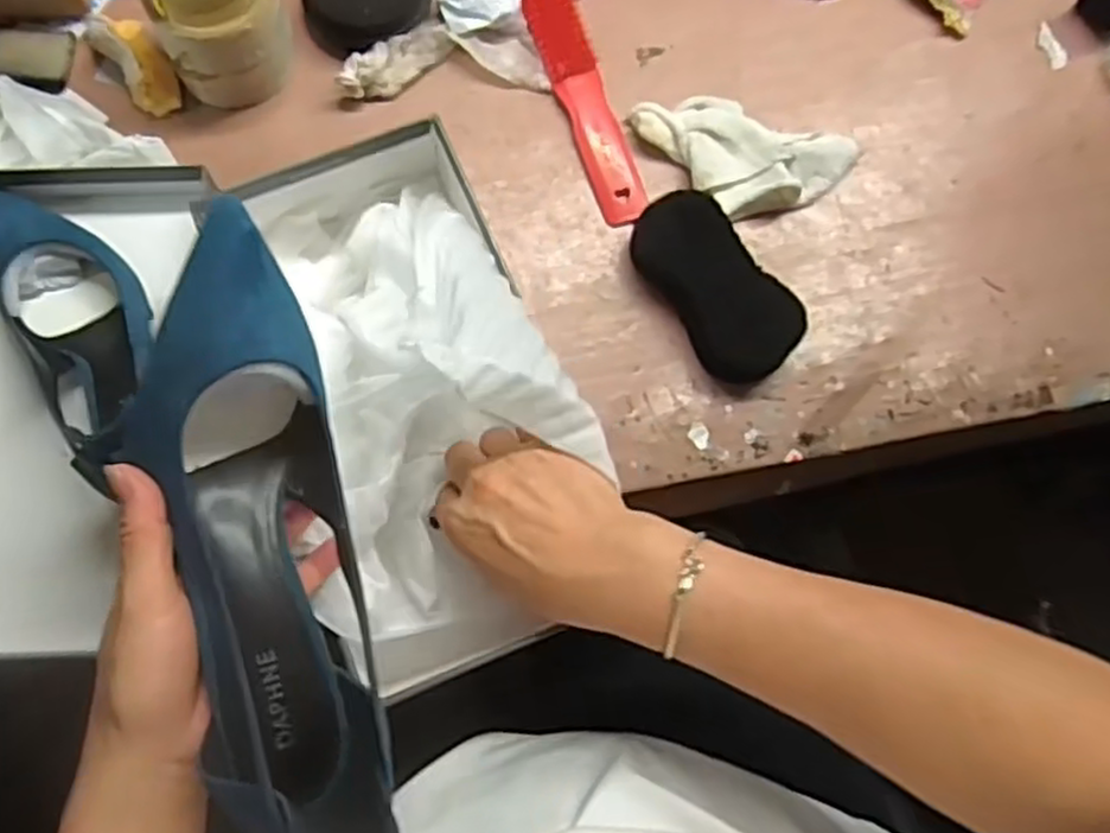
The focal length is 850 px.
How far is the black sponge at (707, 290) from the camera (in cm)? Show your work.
Endpoints: (645, 209), (780, 367)
Physical size ≈ 13.5 cm
Size in the image = √((780 − 645)² + (367 − 209)²) = 208 px
Distance = focal length × physical size / size in the image = 850 × 13.5 / 208 = 55.2 cm
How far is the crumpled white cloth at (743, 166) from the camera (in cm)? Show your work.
Endpoints: (626, 120), (837, 185)
Physical size ≈ 15.1 cm
Size in the image = √((837 − 626)² + (185 − 120)²) = 221 px
Distance = focal length × physical size / size in the image = 850 × 15.1 / 221 = 58.1 cm
